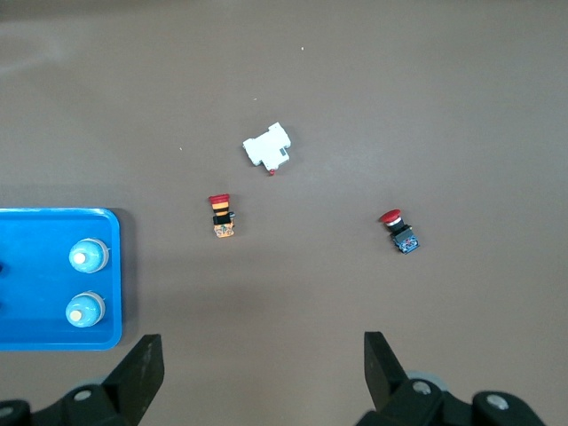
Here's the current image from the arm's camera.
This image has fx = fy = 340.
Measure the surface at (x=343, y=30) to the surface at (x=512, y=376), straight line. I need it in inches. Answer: As the crow flies, the surface at (x=343, y=30) to the surface at (x=512, y=376) is 29 inches.
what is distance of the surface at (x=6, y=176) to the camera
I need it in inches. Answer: The z-distance from the camera to the surface at (x=6, y=176) is 25 inches.
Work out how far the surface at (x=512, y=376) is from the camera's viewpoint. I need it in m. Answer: The surface at (x=512, y=376) lies at roughly 0.66 metres from the camera.
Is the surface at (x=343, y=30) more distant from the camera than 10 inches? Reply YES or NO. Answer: YES
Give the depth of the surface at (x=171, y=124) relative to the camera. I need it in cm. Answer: From the lens, the surface at (x=171, y=124) is about 64 centimetres away.
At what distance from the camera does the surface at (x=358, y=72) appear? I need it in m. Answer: The camera sees the surface at (x=358, y=72) at a depth of 0.64 metres.
